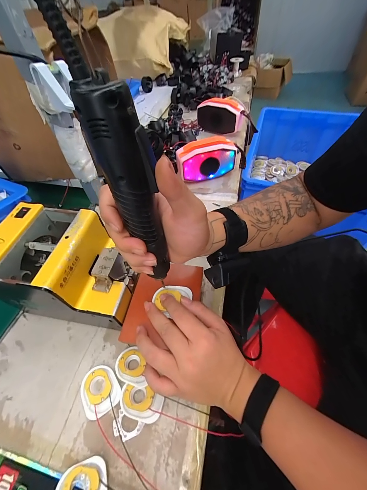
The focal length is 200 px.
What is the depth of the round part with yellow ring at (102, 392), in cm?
28.5
